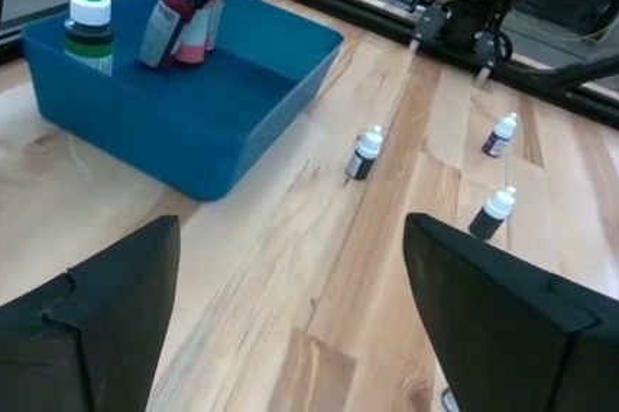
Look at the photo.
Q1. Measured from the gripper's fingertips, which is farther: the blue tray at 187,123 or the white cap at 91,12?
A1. white cap

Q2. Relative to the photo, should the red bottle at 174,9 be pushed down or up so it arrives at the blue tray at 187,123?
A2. down

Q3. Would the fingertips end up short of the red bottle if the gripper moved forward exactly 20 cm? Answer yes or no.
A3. Yes

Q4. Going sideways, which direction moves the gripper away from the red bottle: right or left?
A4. right

